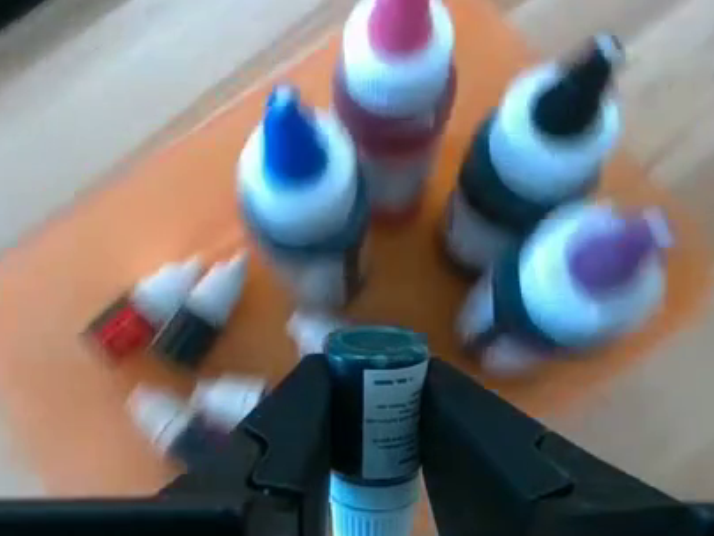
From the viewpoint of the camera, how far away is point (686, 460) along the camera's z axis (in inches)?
8.03

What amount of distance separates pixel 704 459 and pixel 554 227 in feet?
0.446

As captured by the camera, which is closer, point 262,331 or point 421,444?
point 421,444

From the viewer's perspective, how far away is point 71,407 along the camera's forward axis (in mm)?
214

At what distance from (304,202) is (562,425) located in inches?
5.35

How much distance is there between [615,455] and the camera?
0.205 metres

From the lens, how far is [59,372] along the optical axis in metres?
0.217

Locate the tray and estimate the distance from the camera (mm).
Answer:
[29, 347], 220 mm

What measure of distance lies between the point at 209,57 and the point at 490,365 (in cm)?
17.3

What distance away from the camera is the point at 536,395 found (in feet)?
0.692

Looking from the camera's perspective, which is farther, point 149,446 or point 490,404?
point 149,446

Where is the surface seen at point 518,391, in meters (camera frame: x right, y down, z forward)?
(0.059, 0.046, 0.211)

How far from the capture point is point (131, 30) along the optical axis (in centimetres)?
25.2

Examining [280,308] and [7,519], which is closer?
[7,519]

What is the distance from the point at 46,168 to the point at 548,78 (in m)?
0.205

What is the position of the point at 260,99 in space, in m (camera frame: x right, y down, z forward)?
(-0.041, -0.070, 0.242)

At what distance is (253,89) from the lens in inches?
9.57

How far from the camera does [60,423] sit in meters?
0.213
